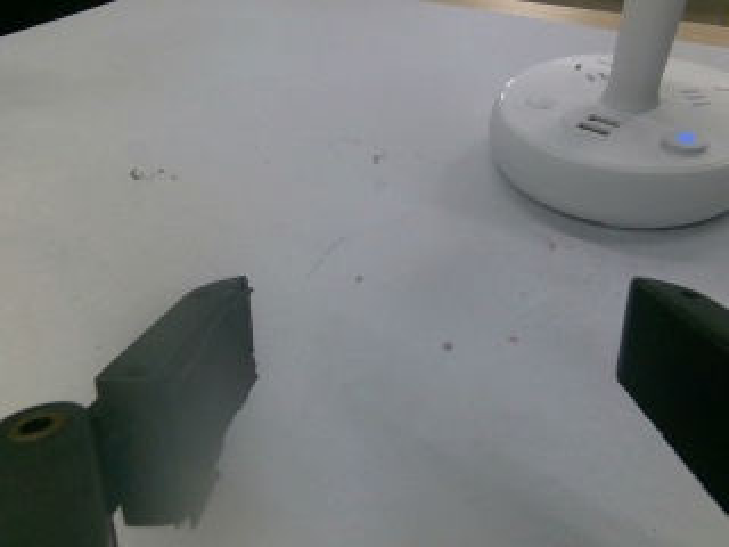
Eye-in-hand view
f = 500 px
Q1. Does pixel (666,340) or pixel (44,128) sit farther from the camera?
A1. pixel (44,128)

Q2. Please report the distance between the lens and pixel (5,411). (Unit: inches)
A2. around 6.6 inches

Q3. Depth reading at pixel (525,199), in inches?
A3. around 8.5 inches

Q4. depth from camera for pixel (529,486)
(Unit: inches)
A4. around 5.0 inches

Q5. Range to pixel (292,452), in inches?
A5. around 5.7 inches

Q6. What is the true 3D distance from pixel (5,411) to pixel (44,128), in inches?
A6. around 9.1 inches

